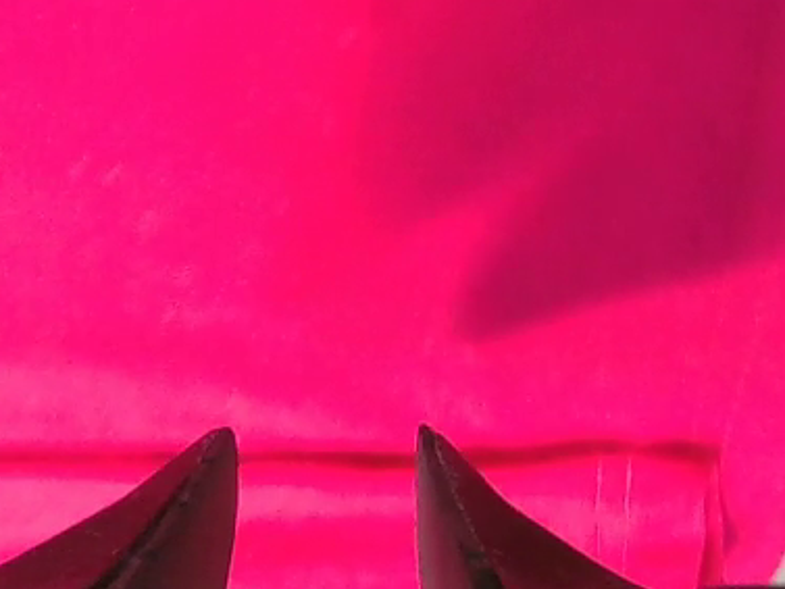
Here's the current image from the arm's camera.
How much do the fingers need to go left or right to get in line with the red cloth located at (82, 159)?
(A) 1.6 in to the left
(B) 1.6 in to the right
A
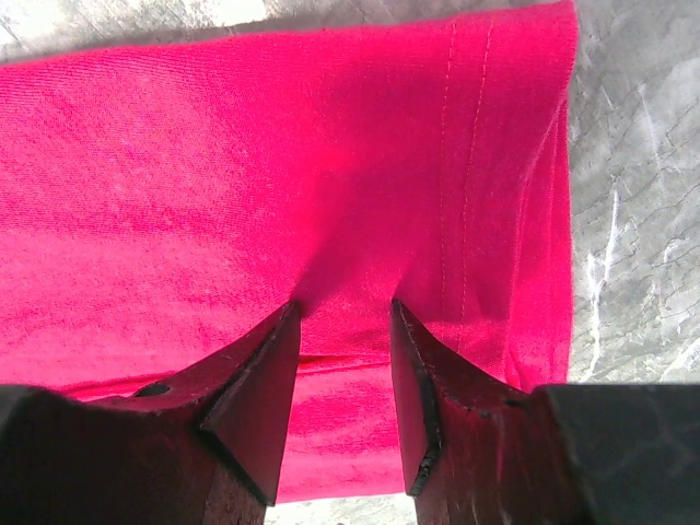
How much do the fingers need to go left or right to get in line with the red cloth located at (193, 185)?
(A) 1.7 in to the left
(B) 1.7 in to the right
A
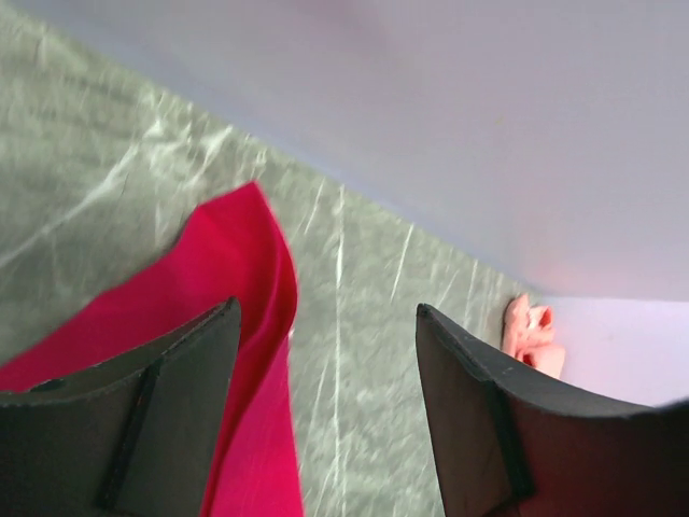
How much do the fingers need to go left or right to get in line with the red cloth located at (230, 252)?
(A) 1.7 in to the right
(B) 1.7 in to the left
B
